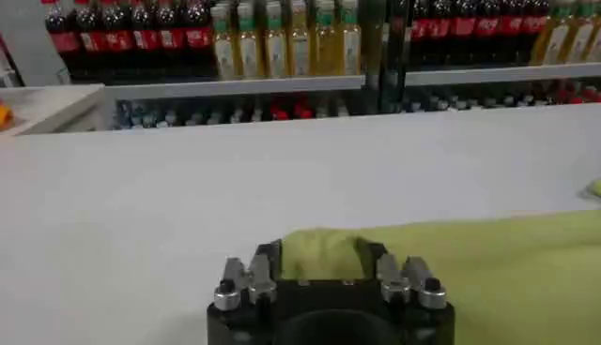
### What's the distance from my viewpoint to the spot at pixel <479, 187>?
A: 6 inches
B: 11 inches
B

### Is the spot at pixel <494, 282> nearer to the camera than the spot at pixel <44, 73>, or the other way round?
A: the spot at pixel <494, 282>
B: the spot at pixel <44, 73>
A

### Depth estimate for the spot at pixel <312, 161>, please.
A: 6 inches
B: 13 inches
B

### For this image, determine the depth of the spot at pixel <235, 31>.
A: 65 inches
B: 34 inches
B

### Checking: how far is the spot at pixel <312, 161> from the spot at pixel <44, 73>?
A: 38 inches
B: 24 inches
A

